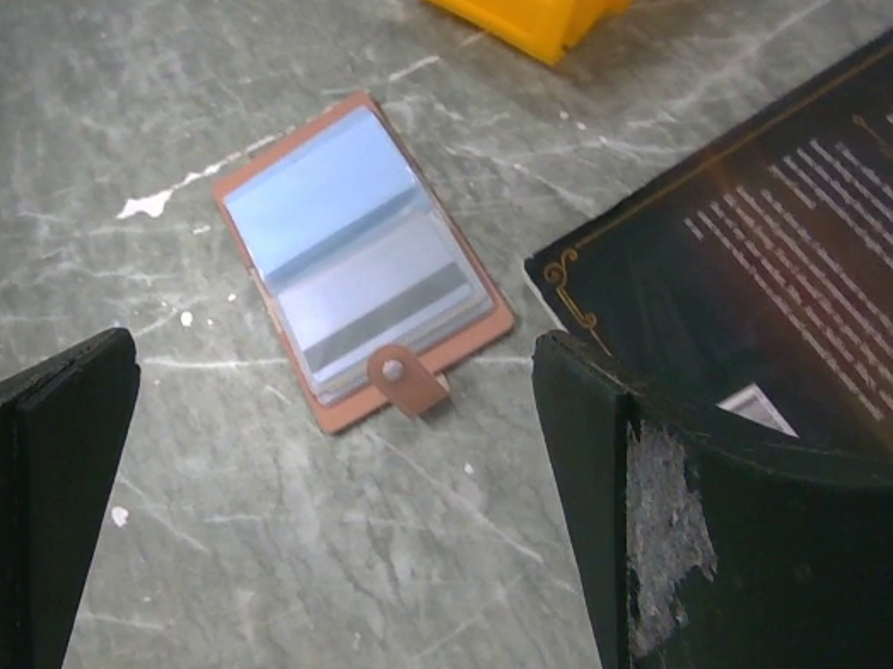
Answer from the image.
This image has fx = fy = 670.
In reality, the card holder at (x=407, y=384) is 10 centimeters wide.
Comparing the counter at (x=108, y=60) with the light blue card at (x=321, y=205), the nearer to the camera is the light blue card.
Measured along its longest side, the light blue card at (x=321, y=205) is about 10 centimeters.
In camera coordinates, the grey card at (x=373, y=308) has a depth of 33 centimeters.
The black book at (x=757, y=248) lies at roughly 27 centimeters from the camera.
